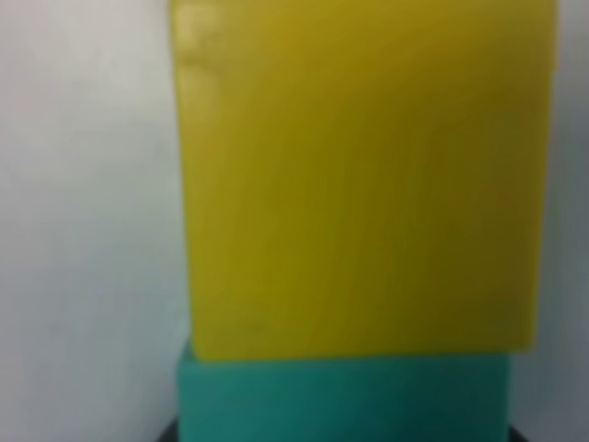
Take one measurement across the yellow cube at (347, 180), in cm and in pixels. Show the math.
Physical size: about 4.2 cm
Edge pixels: (184, 180), (542, 180)
Apparent size = 542 - 184 = 358 px
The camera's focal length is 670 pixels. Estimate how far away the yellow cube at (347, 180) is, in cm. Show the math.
Distance from the camera = focal length * physical size / apparent size = 670 * 4.2 / 358 = 7.9 cm
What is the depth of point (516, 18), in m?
0.07
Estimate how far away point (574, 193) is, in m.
0.12
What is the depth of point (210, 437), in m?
0.09
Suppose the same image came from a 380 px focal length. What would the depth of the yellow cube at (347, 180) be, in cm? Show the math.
Distance from the camera = focal length * physical size / apparent size = 380 * 4.2 / 358 = 4.5 cm
